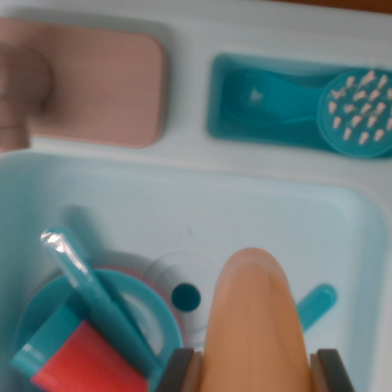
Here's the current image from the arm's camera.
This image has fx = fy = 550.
farther of the red cup @ 86,360 and the brush @ 363,110 = The red cup.
the drain @ 185,298 - width = 17 millimeters.
the teal plate @ 149,305 camera range = 320 millimeters.
